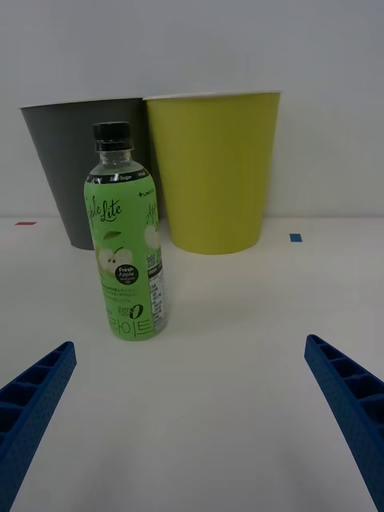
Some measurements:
With x growing to the right, is centre_x minus the gray bin located at (69, 161)'s x less than zero? Return JSON.
=> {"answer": "no"}
Turning the picture 90 degrees clockwise into portrait, which half would hold the gray bin located at (69, 161), the bottom or top? Return JSON.
=> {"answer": "top"}
Which vertical edge of the picture, right or left, is furthest from the bottle located at (126, 240)? Return JSON.
=> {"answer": "right"}
In a selfie-style mirrored version of this photo, is the bottle located at (126, 240) on the right side? Return JSON.
=> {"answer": "yes"}
